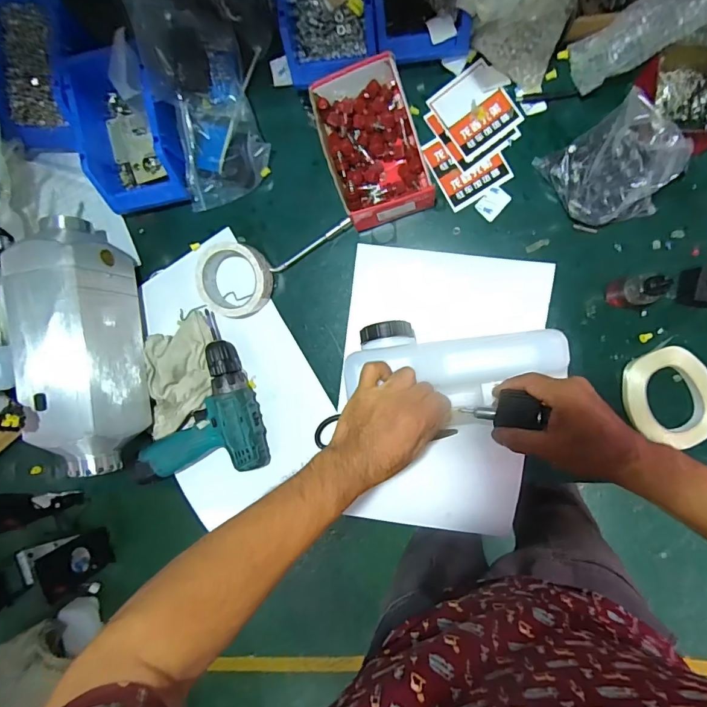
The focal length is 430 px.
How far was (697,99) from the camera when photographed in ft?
1.719

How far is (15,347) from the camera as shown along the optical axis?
0.573 metres

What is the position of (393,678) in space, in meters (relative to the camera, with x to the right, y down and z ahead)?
(0.026, 0.207, 0.258)

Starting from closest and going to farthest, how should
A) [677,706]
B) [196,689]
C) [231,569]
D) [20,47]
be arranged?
1. [677,706]
2. [231,569]
3. [20,47]
4. [196,689]

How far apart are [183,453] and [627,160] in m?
0.690

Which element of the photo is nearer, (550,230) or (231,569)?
(231,569)

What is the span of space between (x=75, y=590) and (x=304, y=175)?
57.03 inches

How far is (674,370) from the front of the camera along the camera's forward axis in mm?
540

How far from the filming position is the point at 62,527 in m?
1.512

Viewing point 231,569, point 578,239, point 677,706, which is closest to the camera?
point 677,706

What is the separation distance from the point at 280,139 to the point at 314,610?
1.361m

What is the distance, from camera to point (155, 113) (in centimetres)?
57.7

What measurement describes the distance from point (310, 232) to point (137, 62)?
28.5 centimetres

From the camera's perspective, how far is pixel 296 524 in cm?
37.2

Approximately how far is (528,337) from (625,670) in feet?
1.036

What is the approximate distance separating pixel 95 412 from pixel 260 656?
3.876ft

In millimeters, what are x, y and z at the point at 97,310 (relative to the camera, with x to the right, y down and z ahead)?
(-326, -53, 575)

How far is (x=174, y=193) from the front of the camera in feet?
2.019

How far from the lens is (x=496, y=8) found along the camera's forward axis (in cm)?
40.0

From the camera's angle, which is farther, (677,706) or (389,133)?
(389,133)

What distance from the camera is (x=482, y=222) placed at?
1.908ft

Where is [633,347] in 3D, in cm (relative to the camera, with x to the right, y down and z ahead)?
(37.2, -0.6, 54.9)
